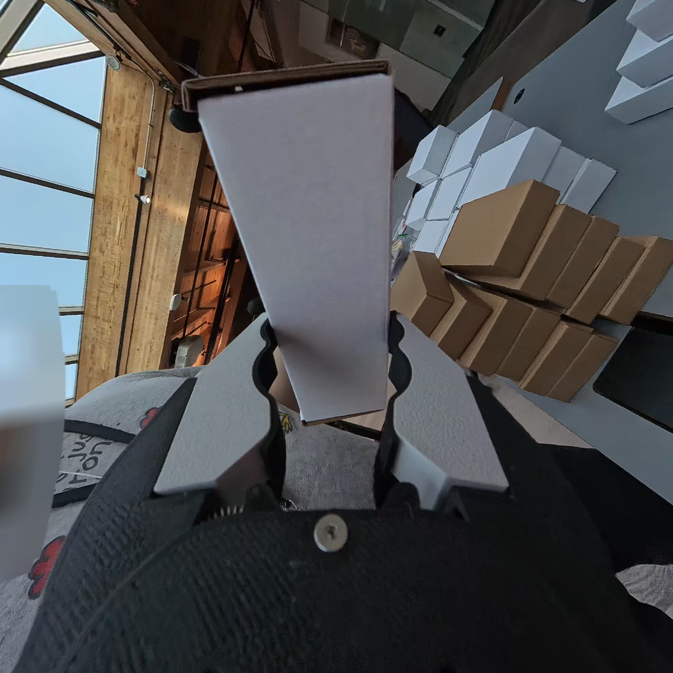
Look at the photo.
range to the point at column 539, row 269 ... 33.9 cm
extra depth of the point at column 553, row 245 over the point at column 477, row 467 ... 26.6 cm
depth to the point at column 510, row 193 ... 35.4 cm
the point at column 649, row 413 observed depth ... 32.4 cm
